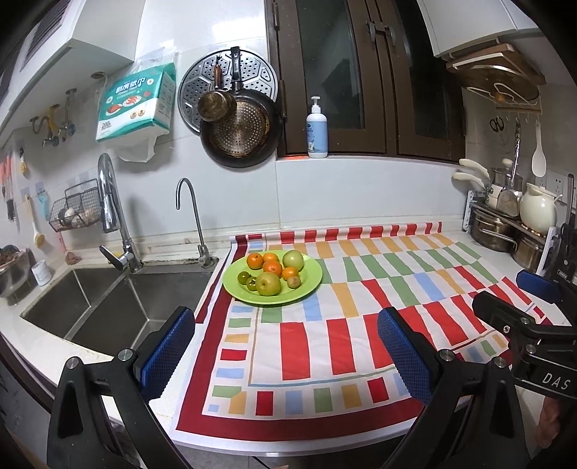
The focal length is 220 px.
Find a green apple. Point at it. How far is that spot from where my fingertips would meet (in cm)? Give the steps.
Where the fingertips would meet: at (285, 303), depth ≈ 13.1 cm
Green apple: at (267, 282), depth ≈ 41.4 cm
Ahead = object depth - fingertip depth = 41.4 - 13.1 = 28.3 cm
Right of the fingertips ≈ -3.5 cm
Down from the fingertips ≈ 3.6 cm
Straight-line distance = √(ahead² + right² + down²) = √(28.3² + (-3.5)² + 3.6²) = 28.7 cm
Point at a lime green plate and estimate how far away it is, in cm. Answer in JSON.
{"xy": [311, 274], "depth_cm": 48.3}
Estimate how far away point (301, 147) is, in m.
0.640
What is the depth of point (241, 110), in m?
0.486
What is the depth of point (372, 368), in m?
0.264
